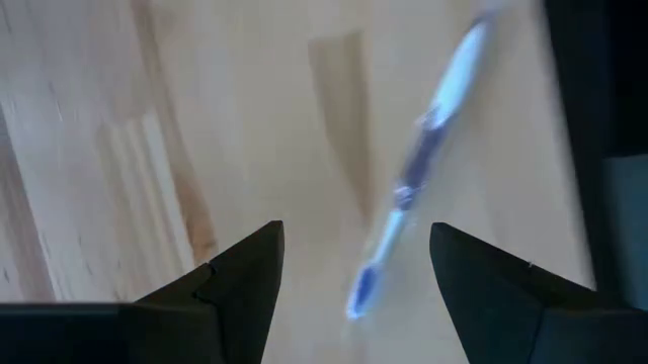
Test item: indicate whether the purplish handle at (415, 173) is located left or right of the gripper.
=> right
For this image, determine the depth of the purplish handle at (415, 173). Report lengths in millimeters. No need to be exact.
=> 204 mm
